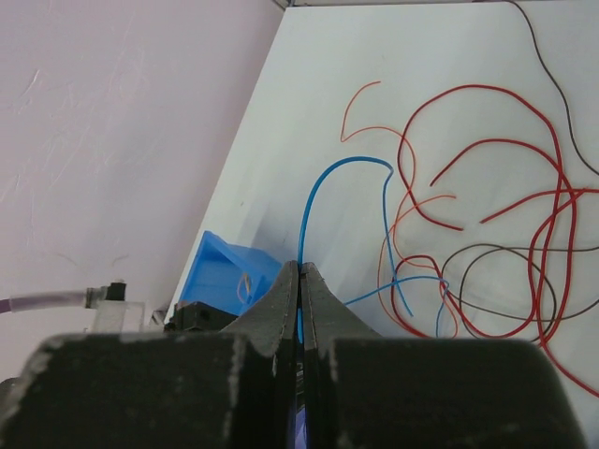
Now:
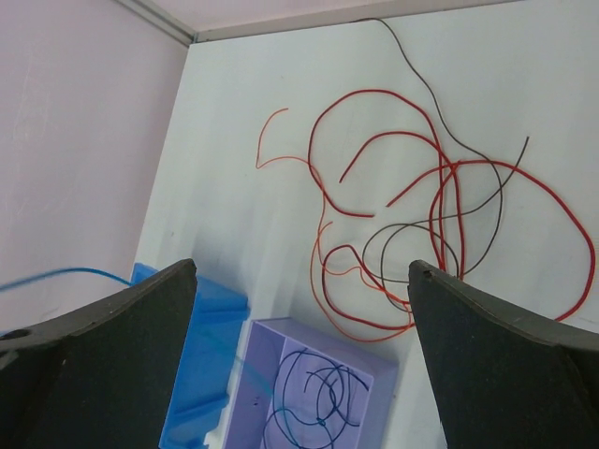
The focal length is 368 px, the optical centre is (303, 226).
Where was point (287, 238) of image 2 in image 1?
[361, 233]
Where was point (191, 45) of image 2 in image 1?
[288, 8]
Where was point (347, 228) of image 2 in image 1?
[429, 237]
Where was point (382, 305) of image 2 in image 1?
[455, 327]
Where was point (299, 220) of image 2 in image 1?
[376, 216]
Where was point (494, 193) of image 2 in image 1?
out of view
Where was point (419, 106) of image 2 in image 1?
[545, 114]
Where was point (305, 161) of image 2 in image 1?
[394, 154]
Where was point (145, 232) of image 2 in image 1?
[215, 196]
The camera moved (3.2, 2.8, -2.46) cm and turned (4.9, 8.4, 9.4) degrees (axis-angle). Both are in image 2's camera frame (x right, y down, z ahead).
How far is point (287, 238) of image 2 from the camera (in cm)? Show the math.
Same point in image 1: (361, 233)
Lens distortion: small
Without the rotation = (361, 233) rotated by (-4.9, -8.4, -9.4) degrees = (310, 259)
Shift in x = 310 − 287 = 23 px
Pixels from centre = 310 − 303 = 7 px
Depth = (focal length × move right − pixels from centre × move ahead) ÷ shift = (368 × 3.2 − 7 × (-2.46)) ÷ 23 = (1177.6 − (-17.22)) ÷ 23 = 1194.82 ÷ 23 = 51.9 cm
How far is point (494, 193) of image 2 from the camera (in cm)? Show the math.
Same point in image 1: out of view, so can't triangulate
Estimated depth ≈ 37.4 cm
